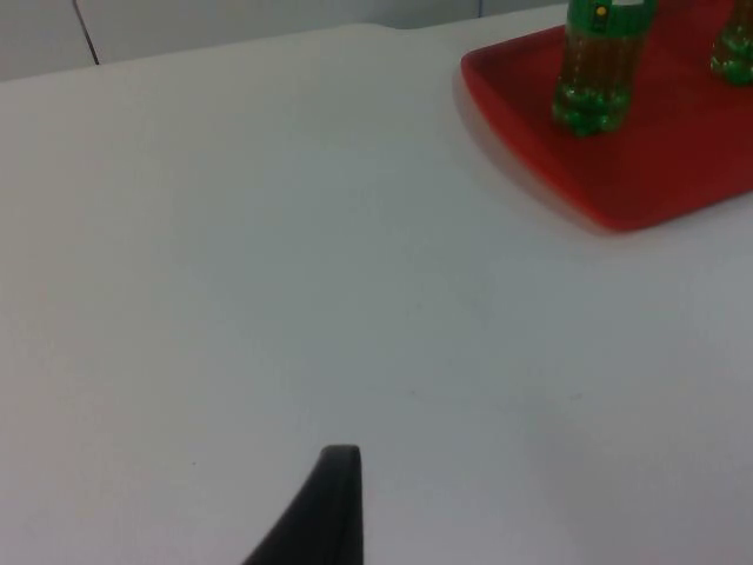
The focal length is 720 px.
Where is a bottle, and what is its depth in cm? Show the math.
Position in the image: (607, 30)
Edge pixels: (564, 59), (635, 70)
Apparent size = √((635 − 564)² + (70 − 59)²) = 72 px
Actual size ≈ 5.5 cm
Distance from the camera = focal length × actual size / apparent size = 720 × 5.5 / 72 = 55.0 cm
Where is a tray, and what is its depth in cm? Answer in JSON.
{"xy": [678, 158], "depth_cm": 59.7}
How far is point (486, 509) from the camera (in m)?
0.406
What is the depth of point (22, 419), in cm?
45.0
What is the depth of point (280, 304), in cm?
50.7
